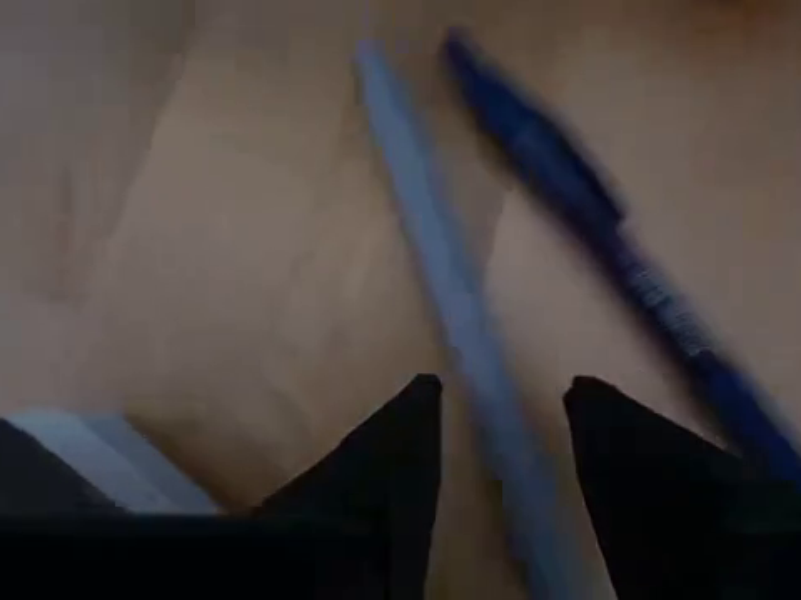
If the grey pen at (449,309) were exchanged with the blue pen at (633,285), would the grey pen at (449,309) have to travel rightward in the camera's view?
yes
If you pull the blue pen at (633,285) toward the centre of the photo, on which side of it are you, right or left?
left
